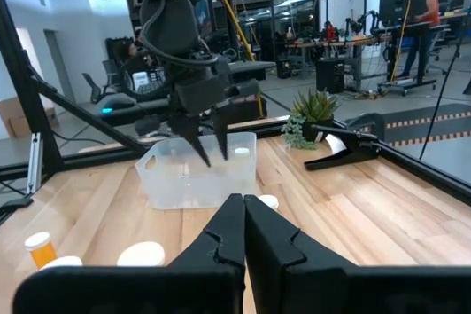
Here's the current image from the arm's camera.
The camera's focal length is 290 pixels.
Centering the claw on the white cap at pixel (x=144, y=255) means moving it 8.2 cm left and 13.2 cm down.
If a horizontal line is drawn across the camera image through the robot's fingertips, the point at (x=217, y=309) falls below it.
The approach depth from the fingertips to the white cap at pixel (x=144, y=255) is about 13.0 cm.
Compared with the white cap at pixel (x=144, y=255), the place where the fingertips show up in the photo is higher.
